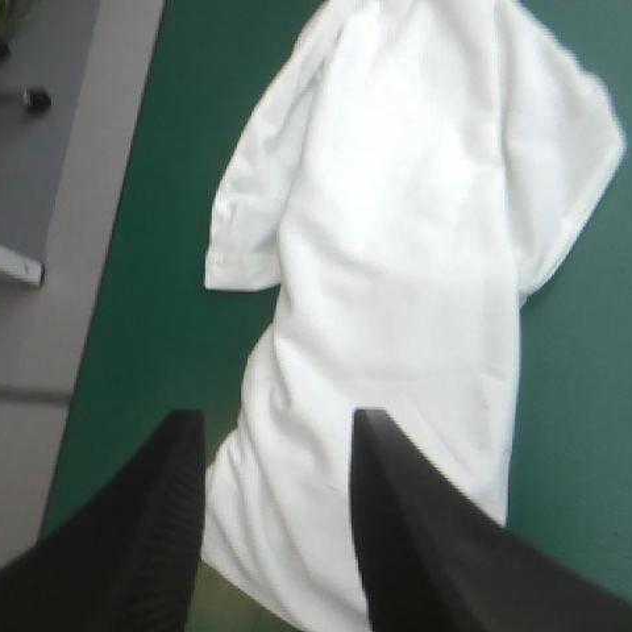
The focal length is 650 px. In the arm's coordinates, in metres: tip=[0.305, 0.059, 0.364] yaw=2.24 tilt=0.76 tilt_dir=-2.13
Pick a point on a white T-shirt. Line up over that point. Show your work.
White T-shirt: at (412, 263)
Going straight down, the gripper lands at: (431, 493)
Error right in the image ≈ 0.006 m, ignoring height (the point only appears left of the landing spot because of the viewpoint)
Error up in the image ≈ 0.125 m
Image right, in the arm's axes = (cos(yaw), sin(yaw)) = (cos(2.24), sin(2.24)) = (-0.620, 0.784)
Image up, in the arm's axes = (-sin(yaw), cos(yaw)) = (-0.784, -0.620)
Move = error right × image right + error up × image up = 0.006 × (-0.620, 0.784) + 0.125 × (-0.784, -0.620) = (-0.102, -0.073) m
Target = tip + move = (0.305, 0.059) + (-0.102, -0.073) = (0.203, -0.014) m
Distance to move = √((-0.102)² + (-0.073)²) = 0.125 m
Lined up before the move (within 0.02 m)? 0.125 ≥ 0.02, so no
